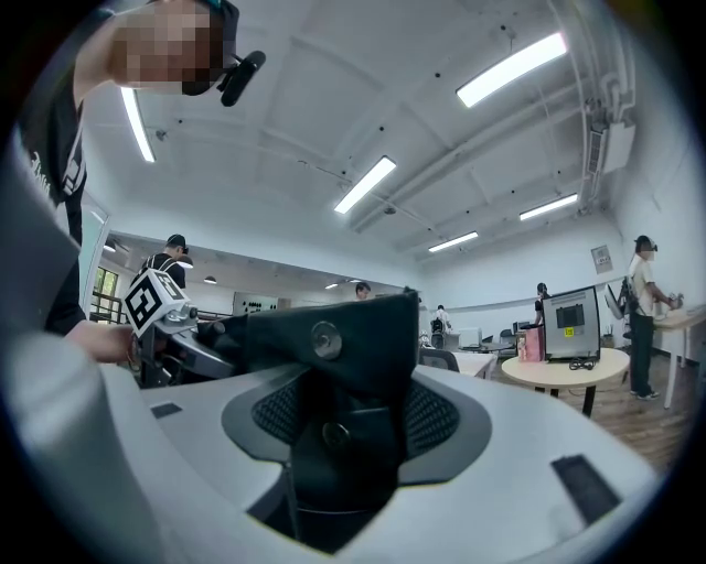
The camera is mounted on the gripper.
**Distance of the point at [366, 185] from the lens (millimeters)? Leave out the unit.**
2024

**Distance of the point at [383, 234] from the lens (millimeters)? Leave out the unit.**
4534

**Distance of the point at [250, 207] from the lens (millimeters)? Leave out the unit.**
2988

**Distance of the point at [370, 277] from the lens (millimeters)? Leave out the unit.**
4279

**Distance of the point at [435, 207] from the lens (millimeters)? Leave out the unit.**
3316

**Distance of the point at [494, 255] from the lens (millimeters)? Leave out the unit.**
3664

